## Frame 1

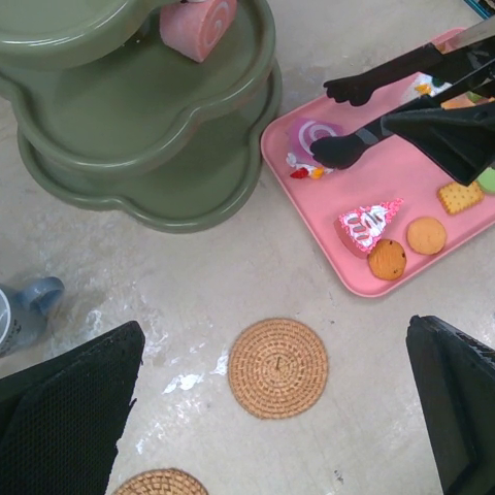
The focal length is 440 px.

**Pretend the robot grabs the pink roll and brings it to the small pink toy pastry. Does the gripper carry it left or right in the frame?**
right

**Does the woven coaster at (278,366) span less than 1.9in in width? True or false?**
false

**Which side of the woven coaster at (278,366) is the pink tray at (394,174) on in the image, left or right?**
right

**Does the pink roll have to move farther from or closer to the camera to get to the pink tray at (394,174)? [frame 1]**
farther

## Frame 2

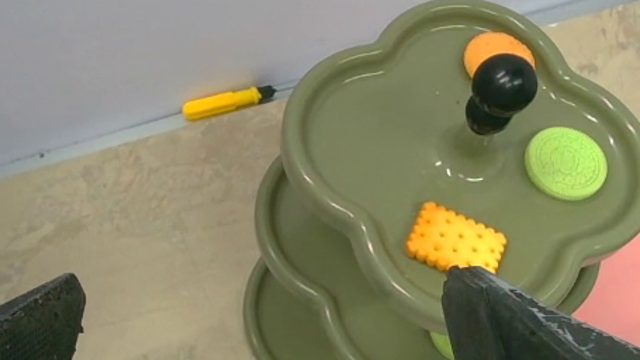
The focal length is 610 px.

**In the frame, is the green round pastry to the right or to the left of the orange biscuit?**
right

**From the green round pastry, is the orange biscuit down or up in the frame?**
down

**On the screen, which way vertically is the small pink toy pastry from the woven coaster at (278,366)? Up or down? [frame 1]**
up

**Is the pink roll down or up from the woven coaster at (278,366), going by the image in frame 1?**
up

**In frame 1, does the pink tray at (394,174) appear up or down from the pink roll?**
down

